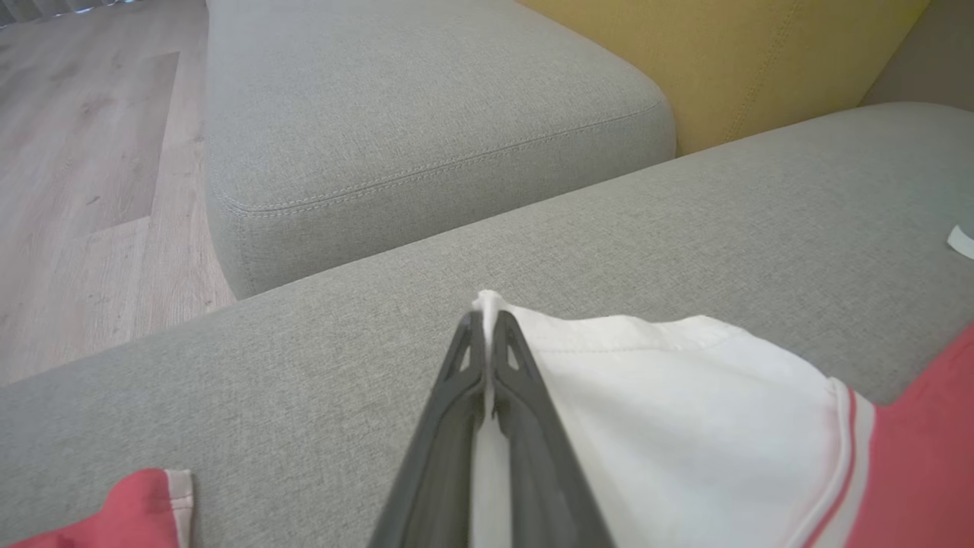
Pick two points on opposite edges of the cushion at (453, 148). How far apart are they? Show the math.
Real size ≈ 54.7 cm
Endpoints: (207, 148), (674, 148)
Size in pixels = 674 - 207 = 467 px
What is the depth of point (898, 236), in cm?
21.9
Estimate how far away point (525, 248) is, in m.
0.231
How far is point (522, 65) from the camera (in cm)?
43.2
